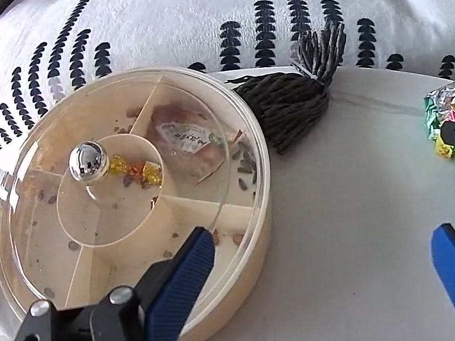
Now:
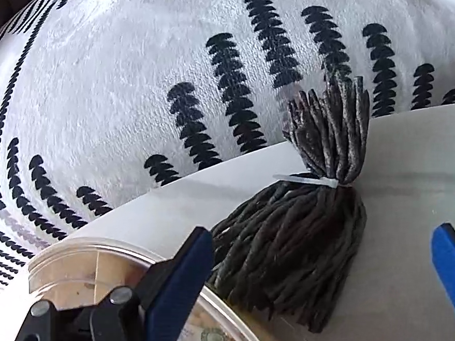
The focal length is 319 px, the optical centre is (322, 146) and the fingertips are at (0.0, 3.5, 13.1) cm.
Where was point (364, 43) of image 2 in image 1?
[357, 29]
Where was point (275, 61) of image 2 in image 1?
[296, 24]
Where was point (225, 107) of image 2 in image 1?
[257, 43]
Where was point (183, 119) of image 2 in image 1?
[226, 43]
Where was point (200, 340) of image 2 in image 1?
[208, 135]
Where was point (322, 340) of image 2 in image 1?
[282, 162]
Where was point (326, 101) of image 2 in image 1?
[322, 35]
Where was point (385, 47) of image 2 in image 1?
[371, 35]
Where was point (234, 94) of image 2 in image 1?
[264, 37]
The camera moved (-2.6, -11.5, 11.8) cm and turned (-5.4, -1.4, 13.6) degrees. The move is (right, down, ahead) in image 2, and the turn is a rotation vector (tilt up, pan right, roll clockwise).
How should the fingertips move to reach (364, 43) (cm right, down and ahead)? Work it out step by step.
Same point in image 1: (357, 29)
Lens distortion: too large to triangulate
Depth ≈ 28.6 cm
Right of the camera ≈ 4.0 cm
Down from the camera ≈ -9.7 cm
Offset = (right, down, depth) - fingertips = (4.0, -9.7, 28.6) - (0.0, 3.5, 13.1) = (4.0, -13.2, 15.5) cm
Between the fingers? no
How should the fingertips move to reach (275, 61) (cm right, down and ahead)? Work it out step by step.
Same point in image 1: (296, 24)
Lens distortion: too large to triangulate
Depth ≈ 27.2 cm
Right of the camera ≈ -4.1 cm
Down from the camera ≈ -7.5 cm
Offset = (right, down, depth) - fingertips = (-4.1, -7.5, 27.2) - (0.0, 3.5, 13.1) = (-4.1, -11.0, 14.1) cm
Between the fingers? no
